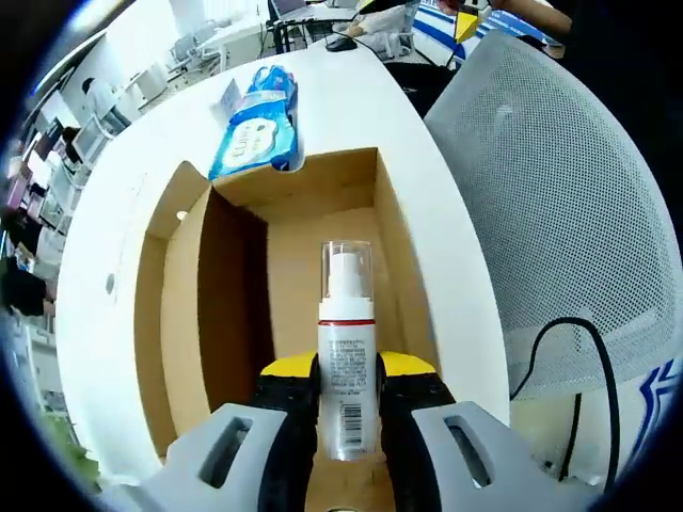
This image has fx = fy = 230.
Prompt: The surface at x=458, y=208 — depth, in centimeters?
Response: About 25.7 cm.

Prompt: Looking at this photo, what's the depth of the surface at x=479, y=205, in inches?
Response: About 10.6 in.

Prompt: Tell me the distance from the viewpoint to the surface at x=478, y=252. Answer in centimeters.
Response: About 23.6 cm.

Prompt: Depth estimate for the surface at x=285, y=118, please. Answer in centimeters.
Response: About 27.8 cm.

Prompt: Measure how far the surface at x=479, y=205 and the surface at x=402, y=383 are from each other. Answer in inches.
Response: About 10.9 in.

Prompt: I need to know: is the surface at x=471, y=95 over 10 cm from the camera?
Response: Yes.

